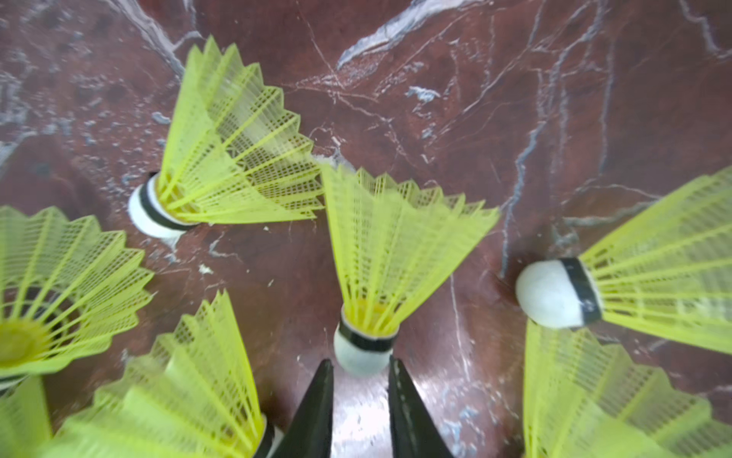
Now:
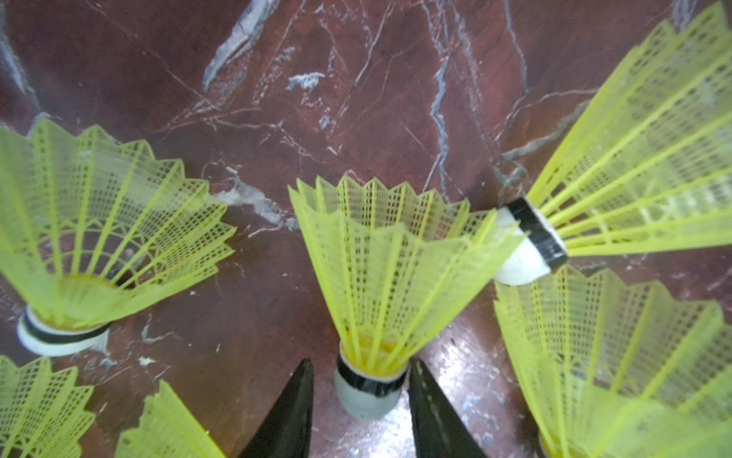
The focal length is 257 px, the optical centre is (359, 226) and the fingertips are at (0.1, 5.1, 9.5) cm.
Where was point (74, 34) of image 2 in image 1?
out of view
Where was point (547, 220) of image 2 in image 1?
[593, 282]
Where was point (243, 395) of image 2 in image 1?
[278, 331]
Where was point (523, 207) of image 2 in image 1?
[574, 266]
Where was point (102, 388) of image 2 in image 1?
[158, 278]
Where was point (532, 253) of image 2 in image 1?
[573, 304]
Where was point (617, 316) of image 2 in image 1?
[617, 386]
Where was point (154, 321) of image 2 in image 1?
[224, 239]
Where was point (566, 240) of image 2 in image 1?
[605, 304]
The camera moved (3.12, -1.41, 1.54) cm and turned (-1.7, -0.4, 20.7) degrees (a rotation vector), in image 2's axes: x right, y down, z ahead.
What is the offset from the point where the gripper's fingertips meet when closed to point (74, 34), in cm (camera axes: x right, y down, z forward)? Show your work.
Same point in image 1: out of view, so can't triangulate
Depth ≈ 11.5 cm
Right of the camera ≈ -12.8 cm
Down from the camera ≈ -8.0 cm
Offset = (right, down, depth) - fingertips = (-12.8, -8.0, 11.5) - (0.1, 5.1, 9.5) = (-12.9, -13.1, 2.0) cm
Between the fingers? no
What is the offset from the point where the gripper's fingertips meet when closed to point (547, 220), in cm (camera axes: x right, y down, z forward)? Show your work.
Same point in image 1: (593, 282)
Lens distortion: small
Corrected for the turn = (593, 282) rotated by (1.7, 0.4, -20.7) degrees = (599, 188)
Shift in x = 599 - 547 = 52 px
Pixels from centre = 599 - 359 = 240 px
Depth = (focal length * move right - pixels from centre * move ahead) / shift = (257 * 3.12 - 240 * 1.54) / 52 = (801.84 - 369.6) / 52 = 432.24 / 52 = 8.3 cm
Right of the camera = (x - centre x) * depth / focal length = (547 - 359) * 8.3 / 257 = 6.1 cm
Down from the camera = (y - centre y) * depth / focal length = (220 - 226) * 8.3 / 257 = -0.2 cm
Offset = (right, down, depth) - fingertips = (6.1, -0.2, 8.3) - (0.1, 5.1, 9.5) = (6.0, -5.3, -1.2) cm
Between the fingers? no
